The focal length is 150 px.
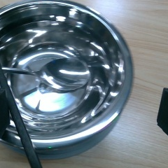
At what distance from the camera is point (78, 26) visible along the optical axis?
0.511ft

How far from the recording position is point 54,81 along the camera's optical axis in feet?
0.488

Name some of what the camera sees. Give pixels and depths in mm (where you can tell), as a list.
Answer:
- spoon (61,75): 148 mm
- steel bowl (43,80): 150 mm
- thin black stick (3,84)

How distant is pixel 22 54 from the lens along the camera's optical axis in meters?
0.154

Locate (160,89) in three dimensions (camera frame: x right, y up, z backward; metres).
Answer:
(0.086, -0.006, -0.180)

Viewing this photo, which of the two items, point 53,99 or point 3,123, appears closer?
point 3,123

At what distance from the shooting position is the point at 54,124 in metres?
0.126

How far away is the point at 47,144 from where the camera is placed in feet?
0.304

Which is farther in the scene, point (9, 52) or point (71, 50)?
point (71, 50)

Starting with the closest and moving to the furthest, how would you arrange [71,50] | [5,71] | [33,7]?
1. [5,71]
2. [33,7]
3. [71,50]

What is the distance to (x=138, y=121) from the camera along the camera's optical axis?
6.29 inches

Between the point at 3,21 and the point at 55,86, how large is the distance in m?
0.078

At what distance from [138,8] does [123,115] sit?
0.171 meters

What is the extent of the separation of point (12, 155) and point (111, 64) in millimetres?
119

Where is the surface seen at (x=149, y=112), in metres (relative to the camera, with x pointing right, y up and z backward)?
(0.068, -0.030, -0.166)

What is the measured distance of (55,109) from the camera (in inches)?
5.68

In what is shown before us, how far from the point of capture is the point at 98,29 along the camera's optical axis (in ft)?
0.482

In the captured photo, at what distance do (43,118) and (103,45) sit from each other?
0.089 meters
